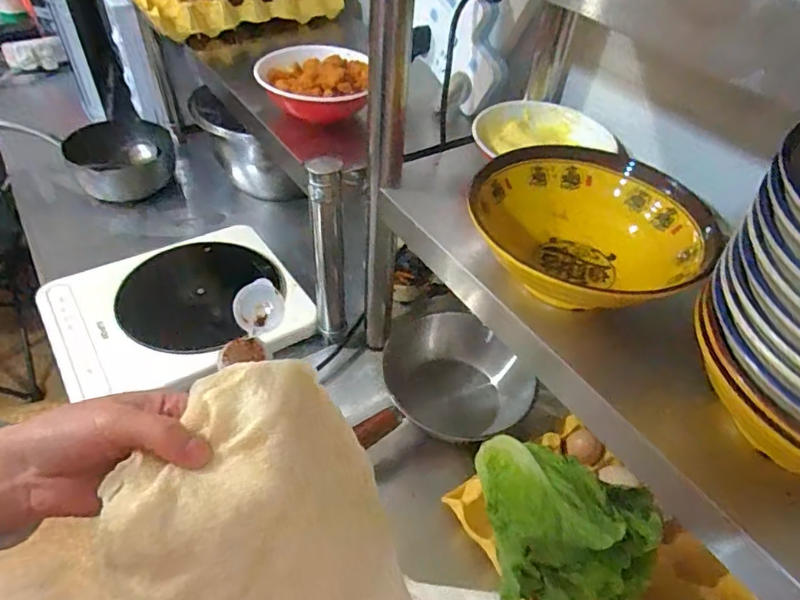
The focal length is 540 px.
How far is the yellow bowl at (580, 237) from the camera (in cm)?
45.4
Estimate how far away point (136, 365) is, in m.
0.717
